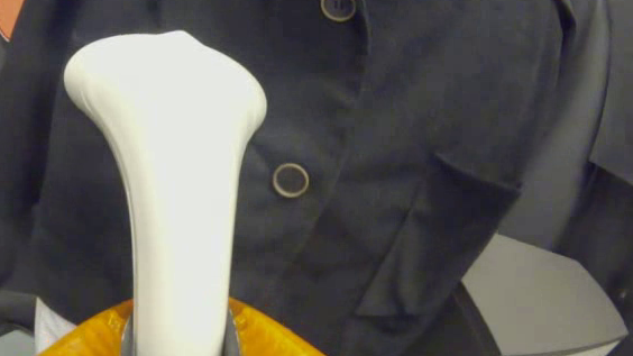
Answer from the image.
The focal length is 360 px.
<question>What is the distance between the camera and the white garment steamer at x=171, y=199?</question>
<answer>4.5 inches</answer>
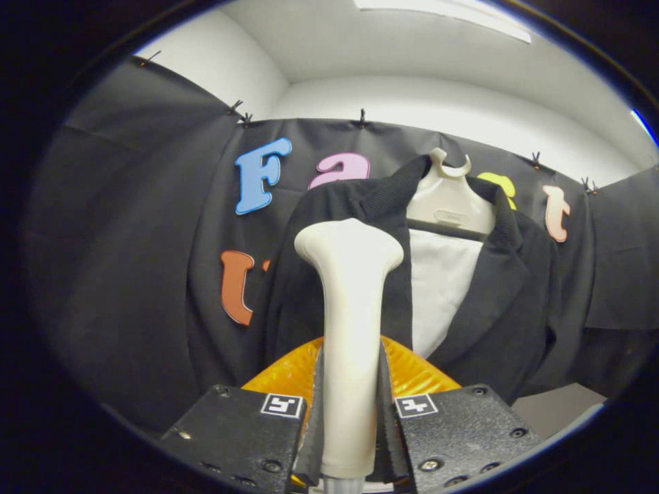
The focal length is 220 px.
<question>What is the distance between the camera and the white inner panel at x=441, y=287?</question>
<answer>8.4 inches</answer>
